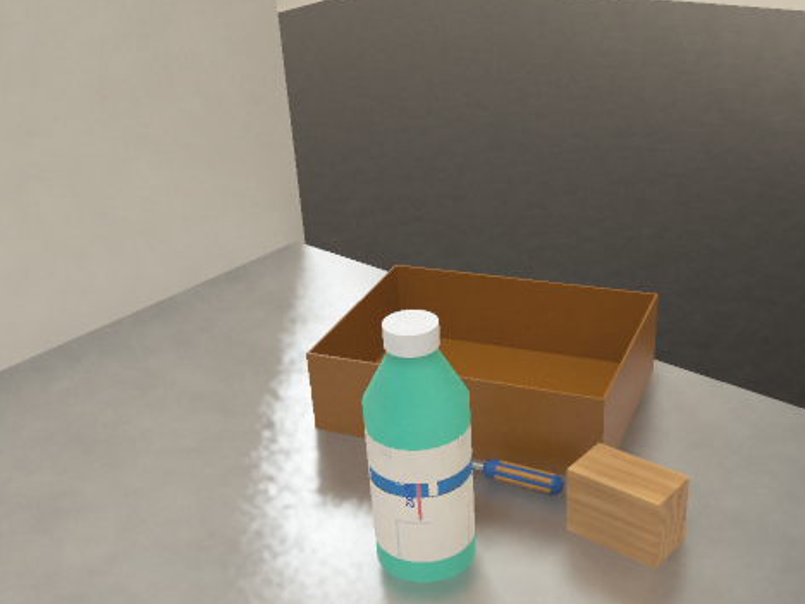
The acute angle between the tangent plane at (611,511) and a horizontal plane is 90°.
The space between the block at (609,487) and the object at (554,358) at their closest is 2.1 cm.
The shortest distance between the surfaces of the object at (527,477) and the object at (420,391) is 4.7 cm.
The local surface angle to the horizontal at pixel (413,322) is 0°.
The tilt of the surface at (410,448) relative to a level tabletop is 90°.
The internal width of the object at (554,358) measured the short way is 15.1 cm.
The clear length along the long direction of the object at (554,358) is 20.4 cm.
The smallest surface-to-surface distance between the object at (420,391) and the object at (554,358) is 6.9 cm.
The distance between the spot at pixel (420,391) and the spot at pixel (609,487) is 13.0 cm.
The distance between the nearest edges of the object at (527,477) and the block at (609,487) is 2.0 cm.
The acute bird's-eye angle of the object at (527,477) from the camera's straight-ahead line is 60°.
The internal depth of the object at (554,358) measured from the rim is 6.0 cm.
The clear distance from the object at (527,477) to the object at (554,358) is 1.0 cm.
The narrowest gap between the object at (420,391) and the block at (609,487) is 5.6 cm.
